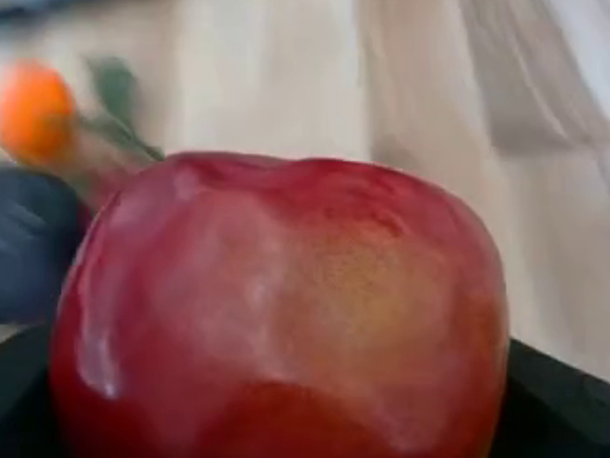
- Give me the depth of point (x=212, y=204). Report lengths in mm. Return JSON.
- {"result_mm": 72}
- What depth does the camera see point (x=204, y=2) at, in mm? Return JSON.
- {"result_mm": 314}
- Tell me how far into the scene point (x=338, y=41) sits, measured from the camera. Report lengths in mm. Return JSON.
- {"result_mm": 279}
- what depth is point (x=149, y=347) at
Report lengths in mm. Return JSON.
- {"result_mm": 65}
